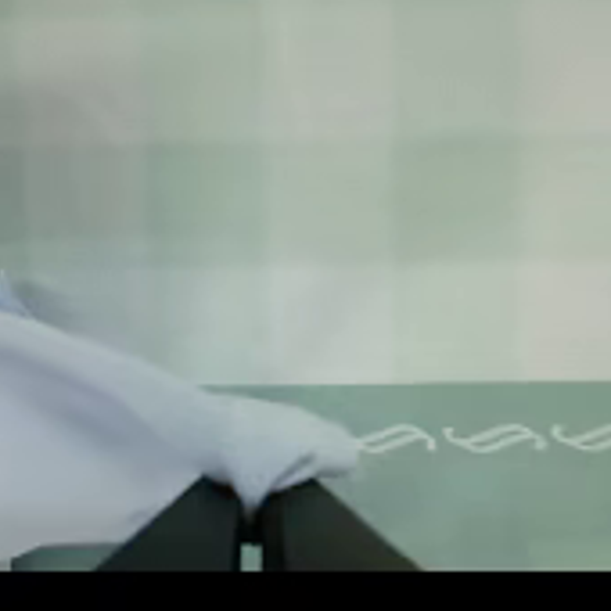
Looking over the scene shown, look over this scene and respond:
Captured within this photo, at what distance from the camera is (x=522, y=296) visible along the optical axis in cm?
29.0

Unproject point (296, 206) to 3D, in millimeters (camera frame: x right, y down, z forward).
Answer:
(-3, -34, 284)

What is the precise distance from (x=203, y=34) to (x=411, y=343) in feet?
0.419

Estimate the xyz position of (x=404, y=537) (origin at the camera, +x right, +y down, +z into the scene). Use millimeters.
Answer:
(35, 83, 298)

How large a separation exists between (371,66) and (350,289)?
0.247 feet

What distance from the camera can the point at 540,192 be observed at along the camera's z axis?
287 mm

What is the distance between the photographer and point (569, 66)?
282mm

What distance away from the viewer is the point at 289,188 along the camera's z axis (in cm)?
28.3

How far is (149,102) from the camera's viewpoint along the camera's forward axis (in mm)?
279

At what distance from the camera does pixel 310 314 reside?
0.943ft

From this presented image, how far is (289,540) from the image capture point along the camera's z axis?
0.143m

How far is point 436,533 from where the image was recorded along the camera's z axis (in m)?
0.297

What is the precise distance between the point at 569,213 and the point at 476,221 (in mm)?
31

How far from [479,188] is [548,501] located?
112 millimetres

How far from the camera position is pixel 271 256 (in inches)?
11.24

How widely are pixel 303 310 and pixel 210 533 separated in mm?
150

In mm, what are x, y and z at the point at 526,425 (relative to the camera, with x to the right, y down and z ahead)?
(77, 42, 293)

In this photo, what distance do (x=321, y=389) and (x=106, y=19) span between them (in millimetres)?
148
